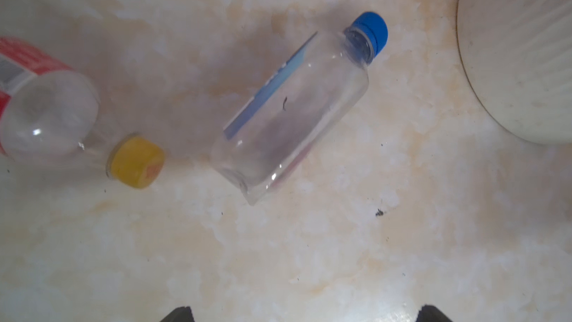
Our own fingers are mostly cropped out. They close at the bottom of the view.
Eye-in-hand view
Prompt: I want to know the distance between the gripper fingertips and the yellow cap at (137, 161). [mm]
Response: Something like 129 millimeters.

Prompt: in gripper frame, up/down to the blue cap at (368, 23), in mm?
Response: Estimate: 110 millimeters up.

Prompt: side-to-side offset of the blue cap at (368, 23) from fingertips
[mm]
Response: Roughly 50 millimeters to the right for the blue cap at (368, 23).

Prompt: How far ahead of the fingertips is the blue cap at (368, 23), measured along the gripper's pointing direction, in mm?
Response: The blue cap at (368, 23): 147 millimeters.

